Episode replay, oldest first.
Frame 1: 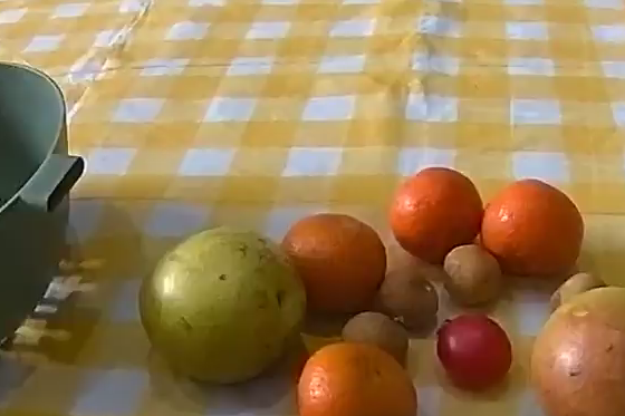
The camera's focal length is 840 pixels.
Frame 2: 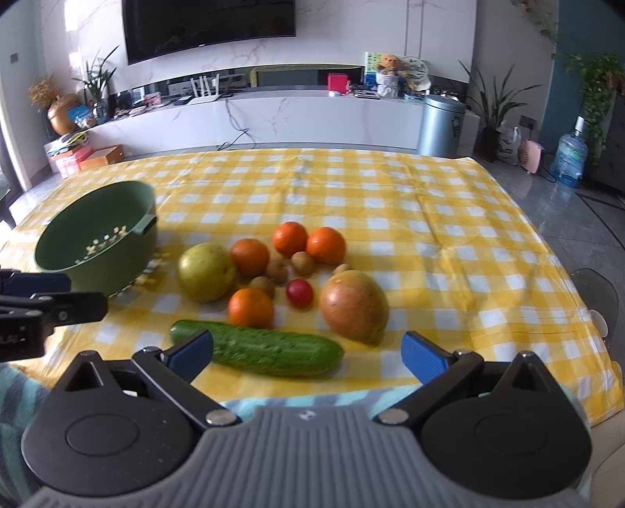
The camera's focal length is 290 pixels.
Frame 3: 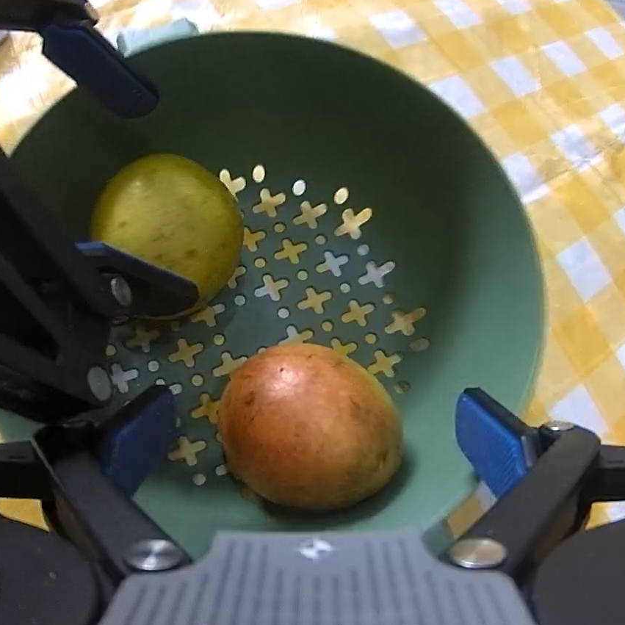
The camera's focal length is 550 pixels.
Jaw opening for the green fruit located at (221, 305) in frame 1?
6.4 cm.

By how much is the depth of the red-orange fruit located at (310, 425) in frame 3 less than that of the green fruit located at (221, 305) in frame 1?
13.5 cm.

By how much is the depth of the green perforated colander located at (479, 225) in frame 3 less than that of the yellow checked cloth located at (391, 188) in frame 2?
28.1 cm.

